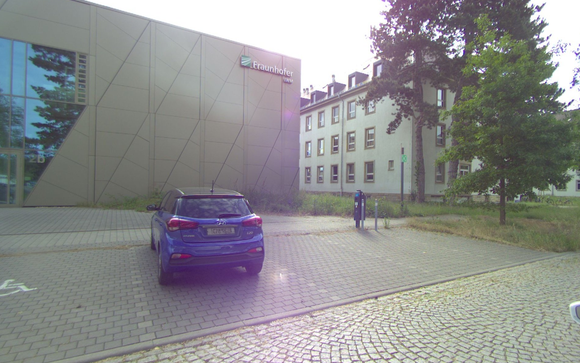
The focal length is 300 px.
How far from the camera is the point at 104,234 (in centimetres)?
831

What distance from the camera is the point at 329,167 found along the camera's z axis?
37.6 meters

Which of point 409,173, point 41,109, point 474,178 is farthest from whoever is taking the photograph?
point 41,109

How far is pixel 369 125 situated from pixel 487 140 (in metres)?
20.0

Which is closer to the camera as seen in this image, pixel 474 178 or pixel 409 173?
pixel 474 178

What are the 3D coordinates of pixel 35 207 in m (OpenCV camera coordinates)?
(-11.20, 1.09, 13.39)

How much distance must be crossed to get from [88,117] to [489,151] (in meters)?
18.7

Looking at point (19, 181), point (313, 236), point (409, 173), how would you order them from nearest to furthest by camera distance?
point (313, 236) < point (19, 181) < point (409, 173)

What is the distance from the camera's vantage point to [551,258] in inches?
280

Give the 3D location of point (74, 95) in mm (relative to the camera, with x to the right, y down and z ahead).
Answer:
(-10670, -4088, 15095)

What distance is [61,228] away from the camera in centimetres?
884

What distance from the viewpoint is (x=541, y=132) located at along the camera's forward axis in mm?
10587

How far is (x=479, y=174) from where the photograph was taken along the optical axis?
1106 cm

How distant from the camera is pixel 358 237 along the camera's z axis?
29.6ft

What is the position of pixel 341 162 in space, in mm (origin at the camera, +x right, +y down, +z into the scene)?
(6057, -2100, 35620)

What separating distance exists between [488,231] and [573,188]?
7122cm

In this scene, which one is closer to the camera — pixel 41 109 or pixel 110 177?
pixel 110 177

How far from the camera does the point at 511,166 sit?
10.7 metres

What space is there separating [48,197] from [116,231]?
8.77 meters

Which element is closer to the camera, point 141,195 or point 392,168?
point 141,195

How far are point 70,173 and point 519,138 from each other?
19.8m

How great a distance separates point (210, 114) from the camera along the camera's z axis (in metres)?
18.4

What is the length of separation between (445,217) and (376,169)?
17549 mm
